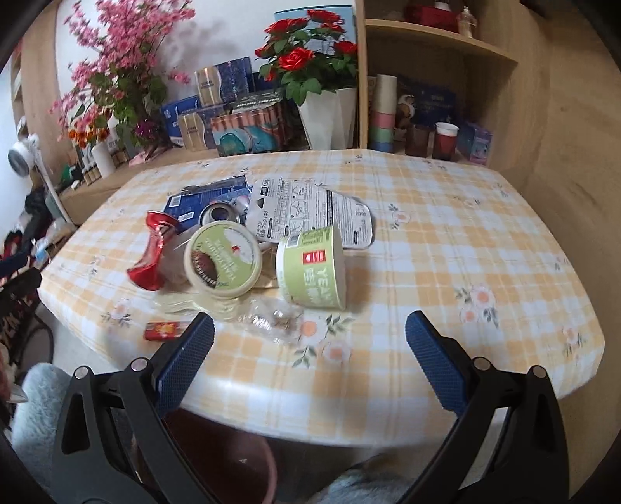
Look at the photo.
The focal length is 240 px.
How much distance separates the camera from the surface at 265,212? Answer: 31.1 centimetres
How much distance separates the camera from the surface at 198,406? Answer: 18.0 centimetres
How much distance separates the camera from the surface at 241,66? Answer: 61.1 centimetres
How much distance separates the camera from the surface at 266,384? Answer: 19.0 centimetres
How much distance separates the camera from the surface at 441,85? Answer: 62.5 centimetres
